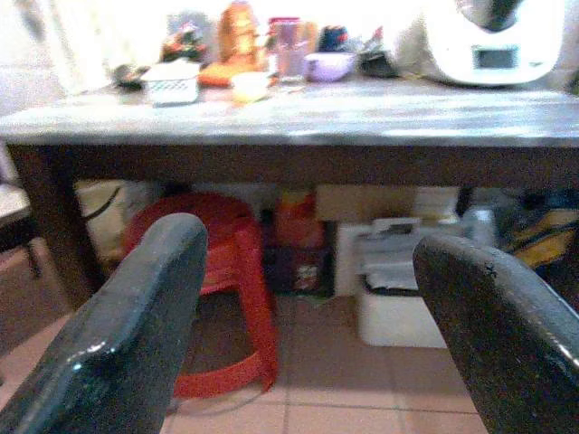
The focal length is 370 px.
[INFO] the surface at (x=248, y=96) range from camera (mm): 746
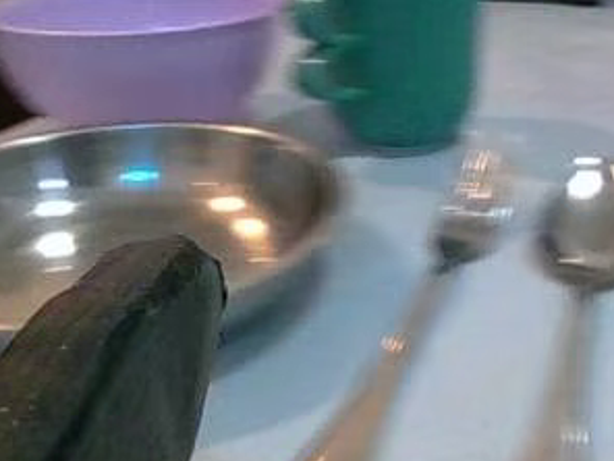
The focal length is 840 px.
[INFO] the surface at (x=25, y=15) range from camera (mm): 443
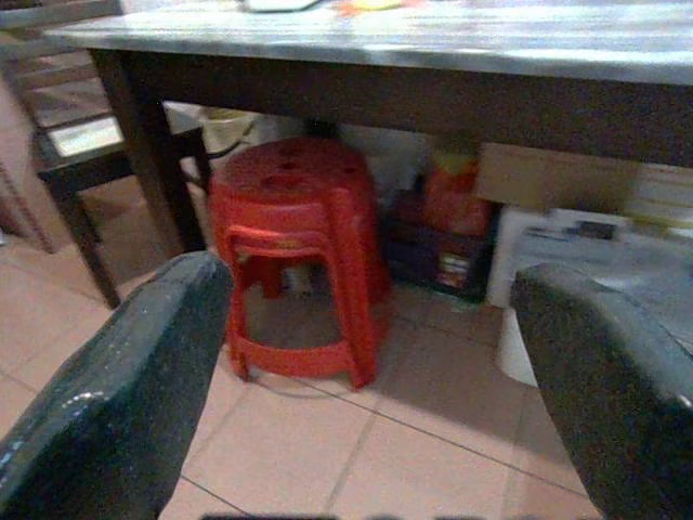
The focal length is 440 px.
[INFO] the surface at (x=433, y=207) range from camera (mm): 1086
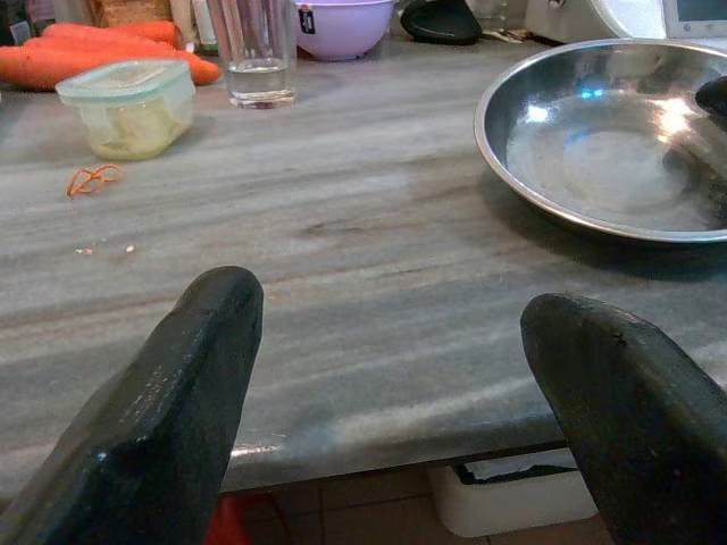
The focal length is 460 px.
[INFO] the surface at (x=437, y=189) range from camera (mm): 253
